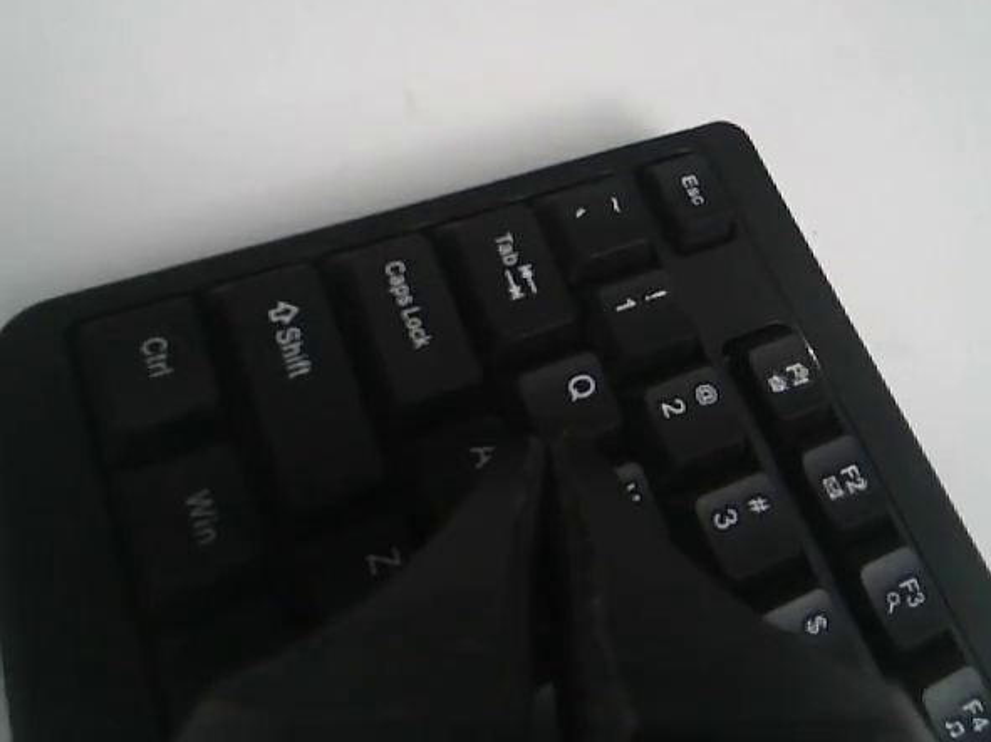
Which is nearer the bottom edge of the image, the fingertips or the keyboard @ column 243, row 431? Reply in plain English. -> The fingertips are closer to the bottom edge than the keyboard @ column 243, row 431.
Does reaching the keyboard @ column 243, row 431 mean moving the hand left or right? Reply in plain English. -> The keyboard @ column 243, row 431 is positioned to the gripper's left.
